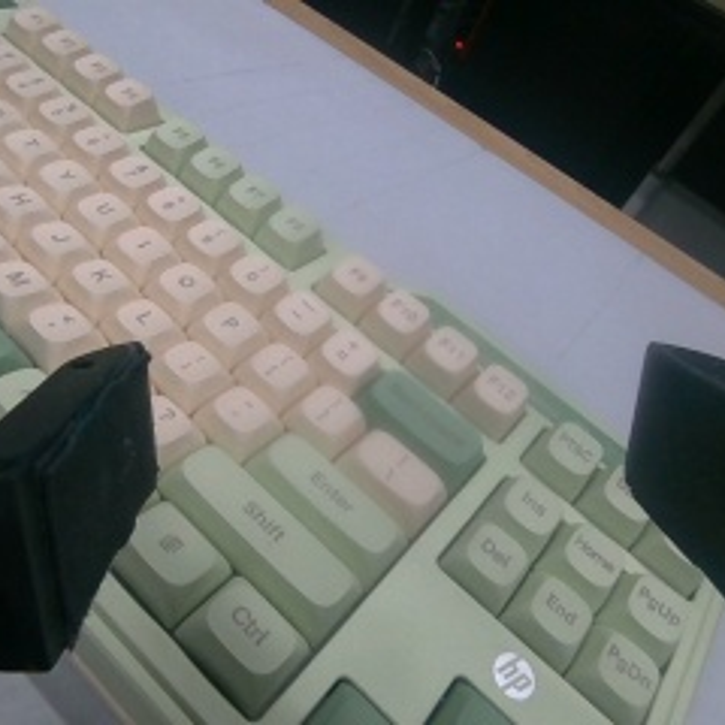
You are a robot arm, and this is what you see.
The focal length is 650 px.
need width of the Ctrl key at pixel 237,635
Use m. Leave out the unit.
0.021
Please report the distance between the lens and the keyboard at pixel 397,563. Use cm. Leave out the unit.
15.5
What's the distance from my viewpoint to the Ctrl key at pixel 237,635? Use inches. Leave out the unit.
5.0
